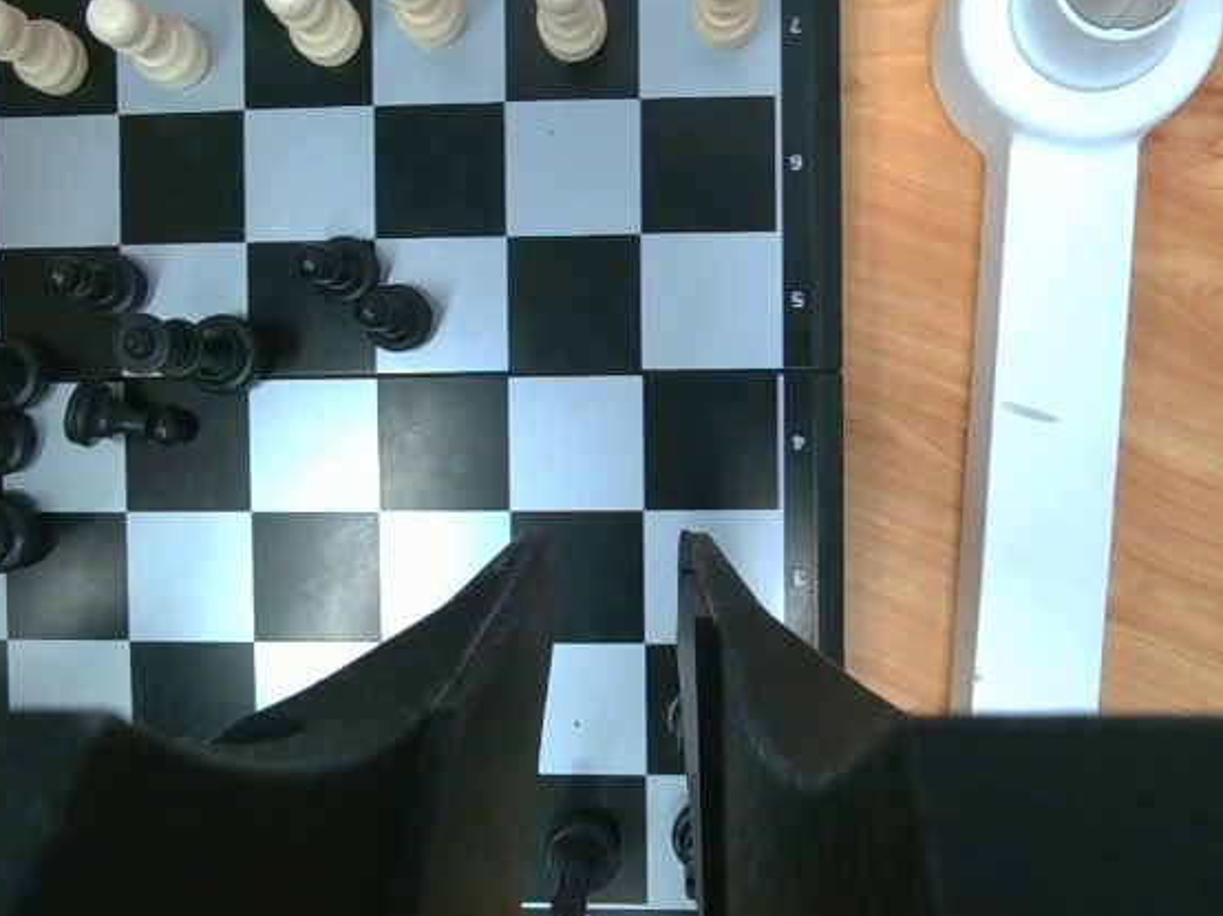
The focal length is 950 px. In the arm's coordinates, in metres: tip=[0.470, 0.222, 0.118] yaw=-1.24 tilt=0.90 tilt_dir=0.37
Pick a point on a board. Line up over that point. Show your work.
Board: pixel (599, 199)
Where the gripper would land: (641, 525)
Error right in the picture ≈ -0.010 m
Error up in the picture ≈ 0.075 m
Picture right, in the arm's axes = (cos(yaw), sin(yaw)) = (cos(-1.24), sin(-1.24)) = (0.325, -0.946)
Picture up, in the arm's axes = (-sin(yaw), cos(yaw)) = (0.946, 0.325)
Move = error right × picture right + error up × picture up = -0.010 × (0.325, -0.946) + 0.075 × (0.946, 0.325) = (0.068, 0.034) m
Goal = tip + move = (0.470, 0.222) + (0.068, 0.034) = (0.538, 0.256) m
Length of the move = √(0.068² + 0.034²) = 0.076 m
Already lined up (within 0.02 m)? 0.076 ≥ 0.02, so no
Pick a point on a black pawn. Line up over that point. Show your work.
Black pawn: pixel (98, 416)
Where the gripper would land: (641, 525)
Error right in the picture ≈ -0.125 m
Error up in the picture ≈ 0.024 m
Picture right, in the arm's axes = (cos(yaw), sin(yaw)) = (cos(-1.24), sin(-1.24)) = (0.325, -0.946)
Picture up, in the arm's axes = (-sin(yaw), cos(yaw)) = (0.946, 0.325)
Move = error right × picture right + error up × picture up = -0.125 × (0.325, -0.946) + 0.024 × (0.946, 0.325) = (-0.018, 0.126) m
Goal = tip + move = (0.470, 0.222) + (-0.018, 0.126) = (0.452, 0.348) m
Length of the move = √((-0.018)² + 0.126²) = 0.127 m
Already lined up (within 0.02 m)? 0.127 ≥ 0.02, so no
